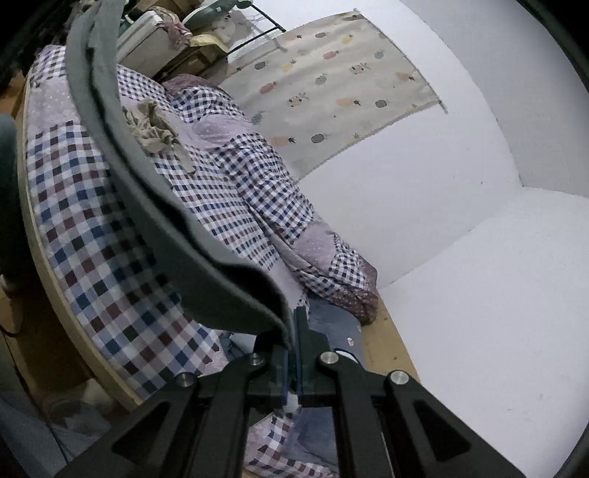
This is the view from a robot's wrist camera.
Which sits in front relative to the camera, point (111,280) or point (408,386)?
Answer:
point (408,386)
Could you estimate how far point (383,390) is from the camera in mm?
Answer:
66
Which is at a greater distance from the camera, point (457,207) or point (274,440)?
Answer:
point (457,207)
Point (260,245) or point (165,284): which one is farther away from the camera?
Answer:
point (260,245)
